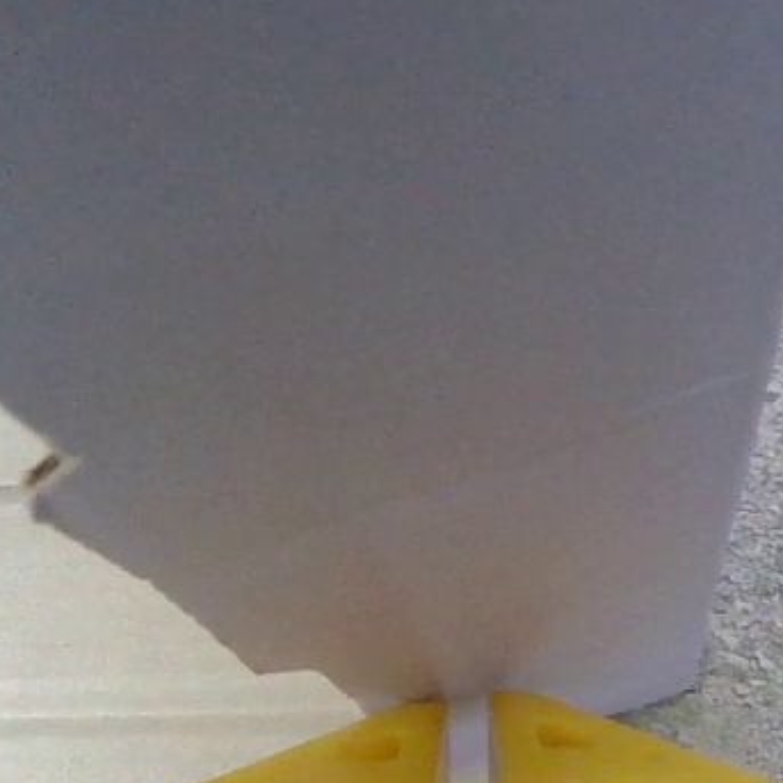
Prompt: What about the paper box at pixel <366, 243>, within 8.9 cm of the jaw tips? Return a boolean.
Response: True

